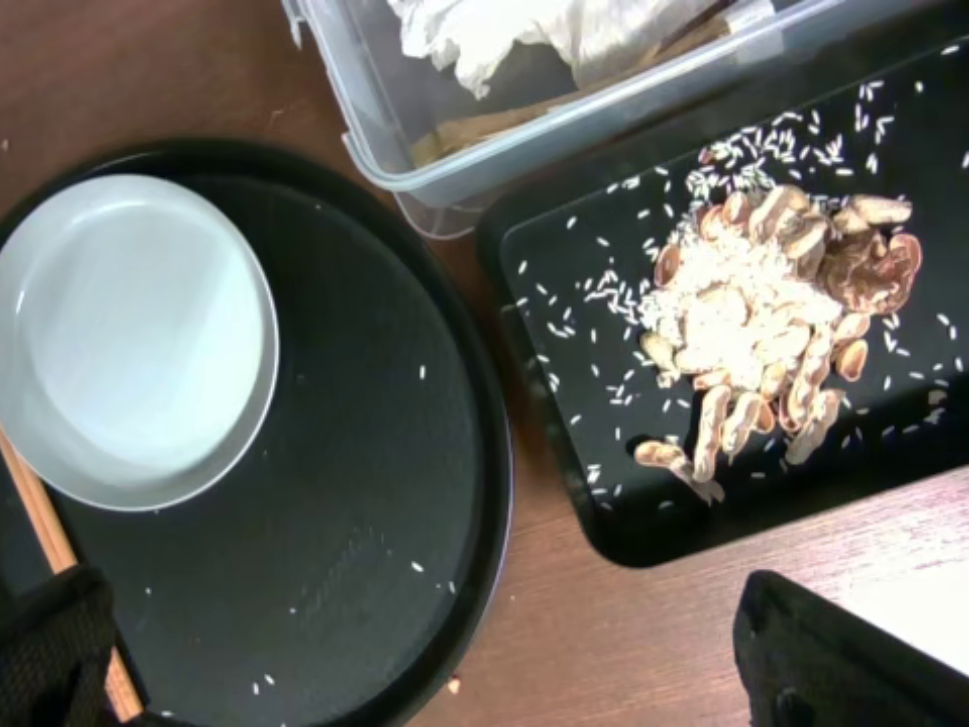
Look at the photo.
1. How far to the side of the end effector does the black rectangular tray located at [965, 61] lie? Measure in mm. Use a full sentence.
In the left-right direction, the black rectangular tray located at [965, 61] is displaced from the claw by 254 millimeters right.
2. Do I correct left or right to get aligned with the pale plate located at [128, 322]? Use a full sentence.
Relative to the gripper, the pale plate located at [128, 322] is on the left.
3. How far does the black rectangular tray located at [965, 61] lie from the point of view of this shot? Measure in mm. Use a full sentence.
From the viewpoint of this photo, the black rectangular tray located at [965, 61] is 305 millimeters away.
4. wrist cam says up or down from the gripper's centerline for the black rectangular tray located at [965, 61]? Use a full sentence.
In image space, the end effector points at the black rectangular tray located at [965, 61] after moving up.
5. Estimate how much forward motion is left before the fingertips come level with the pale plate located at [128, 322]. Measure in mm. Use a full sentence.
The along-axis distance from the fingertips to the pale plate located at [128, 322] works out to 284 millimeters.
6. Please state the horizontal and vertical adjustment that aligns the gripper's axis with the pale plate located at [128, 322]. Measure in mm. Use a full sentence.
In the gripper's frame, pointing the fingers straight at the pale plate located at [128, 322] calls for a shift of 173 millimeters left and 66 millimeters down.
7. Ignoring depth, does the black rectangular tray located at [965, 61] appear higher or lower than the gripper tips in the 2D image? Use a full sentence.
In the 2D image, the black rectangular tray located at [965, 61] appears higher than the gripper tips.
